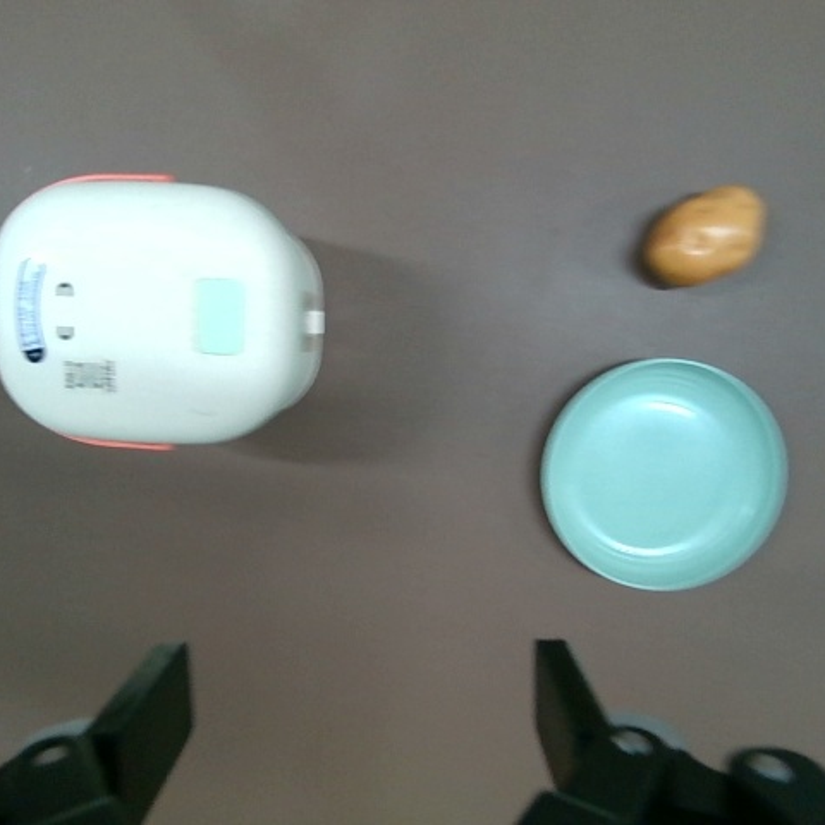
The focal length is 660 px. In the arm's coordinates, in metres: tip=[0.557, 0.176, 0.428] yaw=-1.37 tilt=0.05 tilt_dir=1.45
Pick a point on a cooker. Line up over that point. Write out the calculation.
Cooker: at (153, 313)
Going straight down, the gripper lands at: (425, 419)
Error right in the image: about -0.154 m
Error up in the image: about 0.089 m
Image right, in the arm's axes = (cos(yaw), sin(yaw)) = (cos(-1.37), sin(-1.37)) = (0.199, -0.980)
Image up, in the arm's axes = (-sin(yaw), cos(yaw)) = (0.980, 0.199)
Move = error right * image right + error up * image up = -0.154 * (0.199, -0.980) + 0.089 * (0.980, 0.199) = (0.057, 0.169) m
Target = tip + move = (0.557, 0.176) + (0.057, 0.169) = (0.614, 0.345) m
Distance to move = sqrt(0.057^2 + 0.169^2) = 0.178 m
Lined up already (within 0.02 m)? 0.178 >= 0.02, so no
